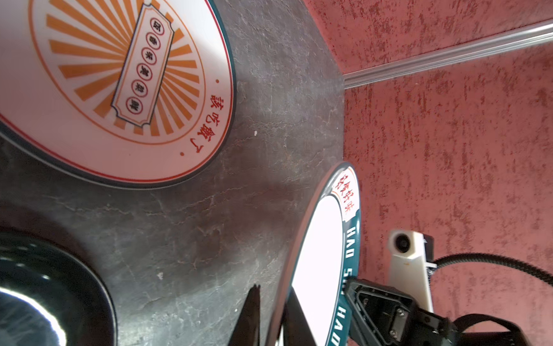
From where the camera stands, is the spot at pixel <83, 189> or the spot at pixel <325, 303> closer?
the spot at pixel <83, 189>
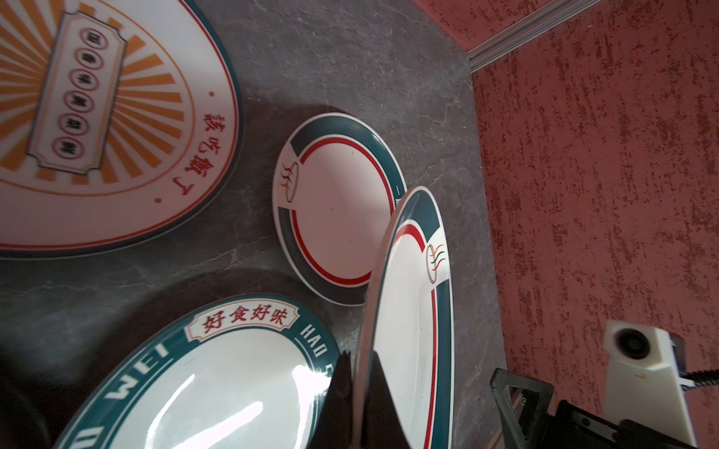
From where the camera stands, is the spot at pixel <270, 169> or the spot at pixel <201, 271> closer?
the spot at pixel <201, 271>
